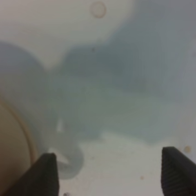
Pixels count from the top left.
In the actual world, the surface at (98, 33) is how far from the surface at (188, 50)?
~2.4 inches
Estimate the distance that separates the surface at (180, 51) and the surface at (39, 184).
My estimate is 5.0 inches.
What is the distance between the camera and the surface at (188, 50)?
6.7 inches.
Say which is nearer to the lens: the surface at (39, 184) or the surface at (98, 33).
I'd say the surface at (39, 184).
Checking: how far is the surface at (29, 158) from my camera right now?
That's 6.3 inches.
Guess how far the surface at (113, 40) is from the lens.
Approximately 6.5 inches.
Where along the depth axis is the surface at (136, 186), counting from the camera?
Roughly 6.8 inches.
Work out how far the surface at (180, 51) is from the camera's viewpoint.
About 6.7 inches from the camera.
